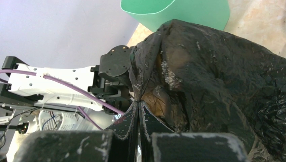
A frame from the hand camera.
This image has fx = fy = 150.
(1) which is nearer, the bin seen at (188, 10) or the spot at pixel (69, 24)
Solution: bin seen at (188, 10)
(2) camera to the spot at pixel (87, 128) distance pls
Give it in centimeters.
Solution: 80.8
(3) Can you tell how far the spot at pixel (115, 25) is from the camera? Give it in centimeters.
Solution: 75.3
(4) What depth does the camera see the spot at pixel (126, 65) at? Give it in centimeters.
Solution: 22.8
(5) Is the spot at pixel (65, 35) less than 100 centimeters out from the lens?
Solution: Yep
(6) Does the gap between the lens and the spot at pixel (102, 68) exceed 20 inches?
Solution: Nope
